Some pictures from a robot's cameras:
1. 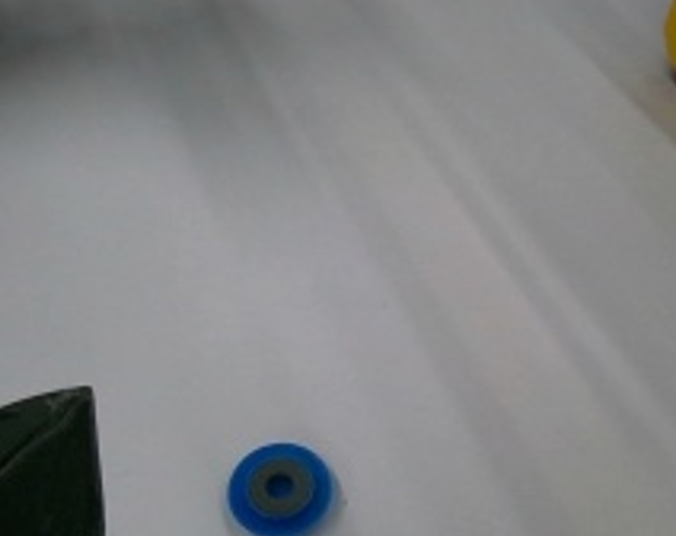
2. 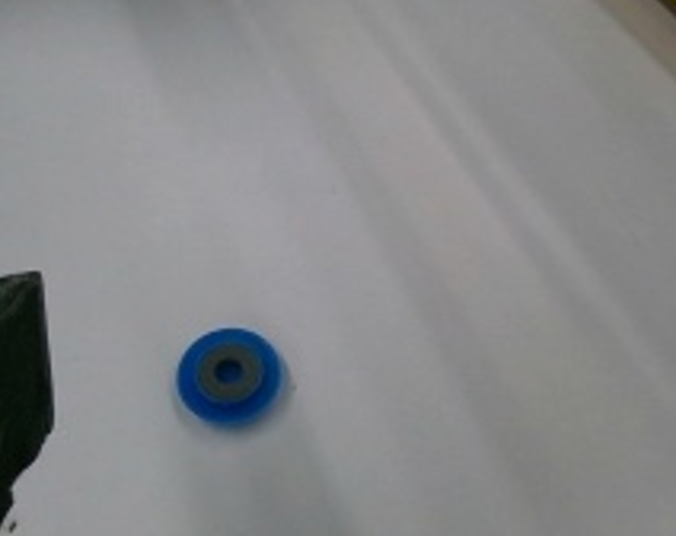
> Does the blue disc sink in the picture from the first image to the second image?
no
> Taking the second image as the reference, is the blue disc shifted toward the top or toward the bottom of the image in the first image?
toward the bottom
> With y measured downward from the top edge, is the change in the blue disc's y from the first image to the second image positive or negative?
negative
